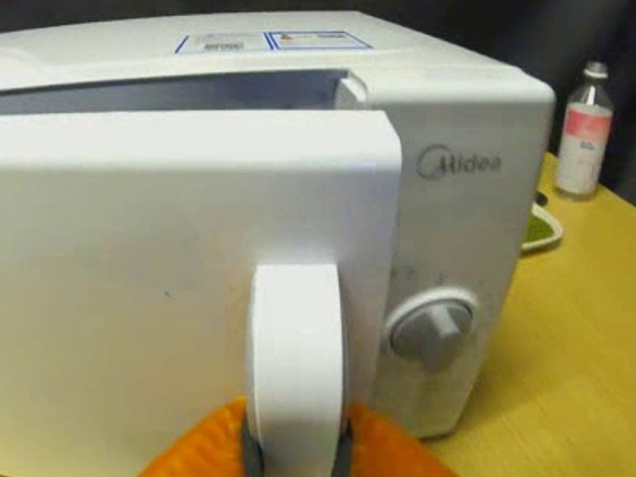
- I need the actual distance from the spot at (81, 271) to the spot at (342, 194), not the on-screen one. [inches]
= 2.8
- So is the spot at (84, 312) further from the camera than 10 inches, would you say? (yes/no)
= No
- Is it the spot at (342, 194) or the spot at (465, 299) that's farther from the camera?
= spot at (465, 299)
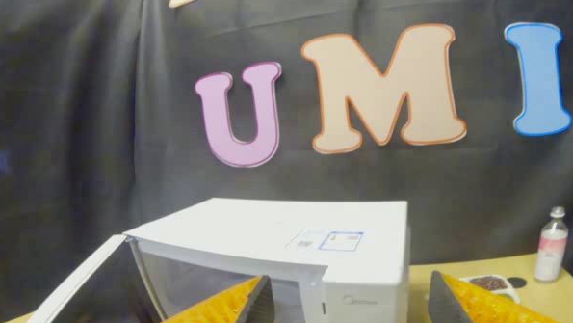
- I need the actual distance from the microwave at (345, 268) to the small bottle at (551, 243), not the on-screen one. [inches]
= 20.0
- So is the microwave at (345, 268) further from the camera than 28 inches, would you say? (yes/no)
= No
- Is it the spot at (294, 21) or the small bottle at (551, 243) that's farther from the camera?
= spot at (294, 21)
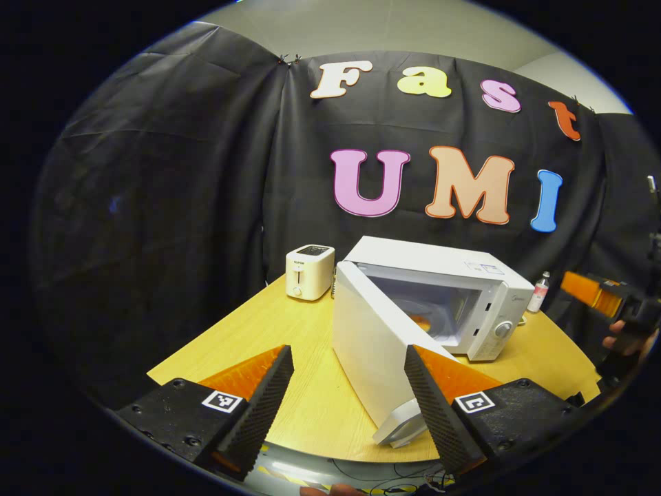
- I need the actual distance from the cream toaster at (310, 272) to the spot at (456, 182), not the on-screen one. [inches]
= 24.5
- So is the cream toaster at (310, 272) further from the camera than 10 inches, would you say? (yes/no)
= Yes
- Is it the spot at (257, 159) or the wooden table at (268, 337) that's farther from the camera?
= spot at (257, 159)
